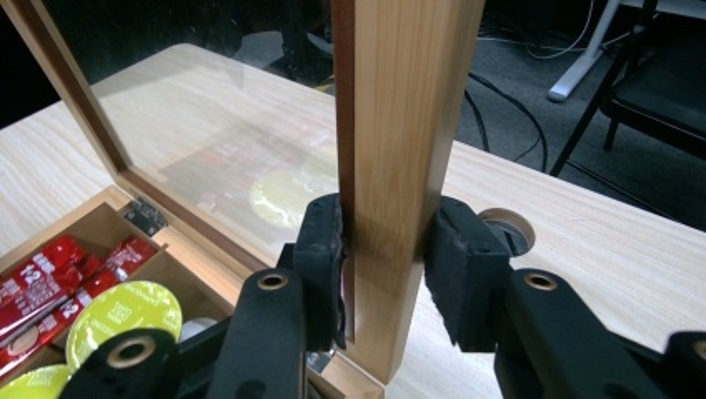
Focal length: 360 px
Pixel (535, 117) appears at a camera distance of 1.413 metres.
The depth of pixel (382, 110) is 0.071 metres.
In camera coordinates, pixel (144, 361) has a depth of 0.055 metres.
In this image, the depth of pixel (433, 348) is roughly 0.242 metres.
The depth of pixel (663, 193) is 1.143 metres.
